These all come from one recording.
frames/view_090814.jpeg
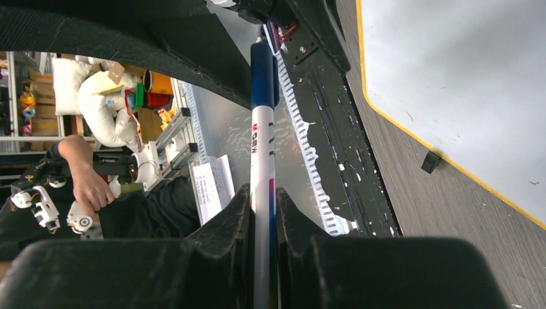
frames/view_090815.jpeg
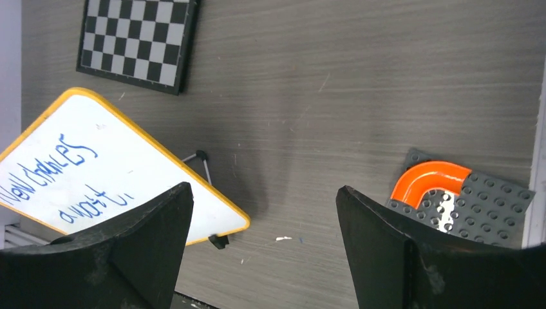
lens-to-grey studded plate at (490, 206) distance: 12.1 in.
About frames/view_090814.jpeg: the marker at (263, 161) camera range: 4.4 in.
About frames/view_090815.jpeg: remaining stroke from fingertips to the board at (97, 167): 5.2 in.
